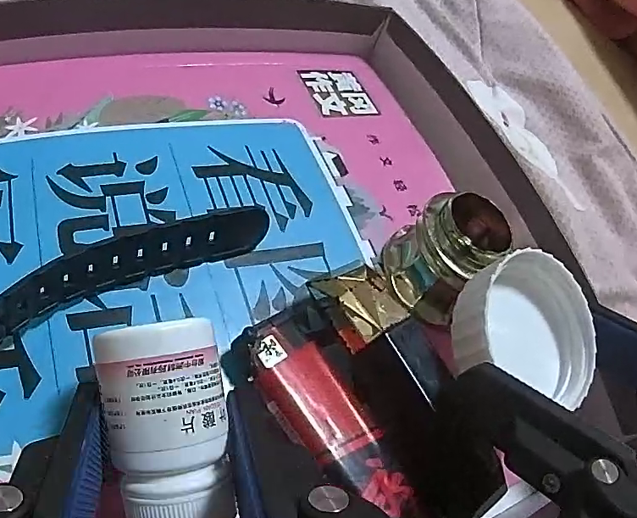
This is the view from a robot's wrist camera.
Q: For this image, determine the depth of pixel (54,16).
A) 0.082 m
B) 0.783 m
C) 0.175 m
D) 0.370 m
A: C)
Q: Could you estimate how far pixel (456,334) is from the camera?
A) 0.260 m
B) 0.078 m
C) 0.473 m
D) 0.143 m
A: D)
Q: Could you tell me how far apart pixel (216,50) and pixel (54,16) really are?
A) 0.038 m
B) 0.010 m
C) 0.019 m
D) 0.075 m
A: D)
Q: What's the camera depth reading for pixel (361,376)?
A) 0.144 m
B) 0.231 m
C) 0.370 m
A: A)
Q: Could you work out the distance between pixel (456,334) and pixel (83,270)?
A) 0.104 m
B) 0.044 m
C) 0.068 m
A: A)
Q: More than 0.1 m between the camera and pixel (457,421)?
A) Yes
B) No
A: A)
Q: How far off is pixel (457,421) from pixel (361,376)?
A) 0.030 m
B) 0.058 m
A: A)
